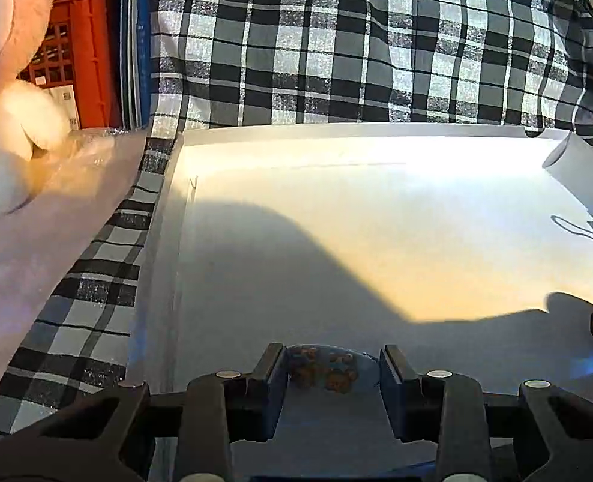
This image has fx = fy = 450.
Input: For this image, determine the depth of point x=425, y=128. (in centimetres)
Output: 29.7cm.
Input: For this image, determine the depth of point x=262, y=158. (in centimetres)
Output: 28.7cm.
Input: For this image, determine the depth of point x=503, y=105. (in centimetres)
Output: 31.6cm.
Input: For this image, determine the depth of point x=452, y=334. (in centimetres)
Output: 19.1cm.
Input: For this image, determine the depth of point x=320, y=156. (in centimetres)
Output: 29.2cm.
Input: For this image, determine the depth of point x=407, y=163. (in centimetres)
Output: 30.3cm.
